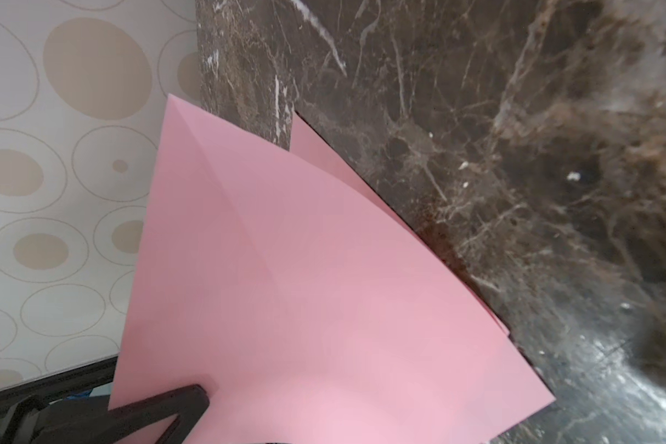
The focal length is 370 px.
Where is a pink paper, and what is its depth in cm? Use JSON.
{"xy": [297, 305], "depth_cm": 19.5}
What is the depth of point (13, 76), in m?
0.393
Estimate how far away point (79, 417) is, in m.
0.166
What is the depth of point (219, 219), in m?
0.164
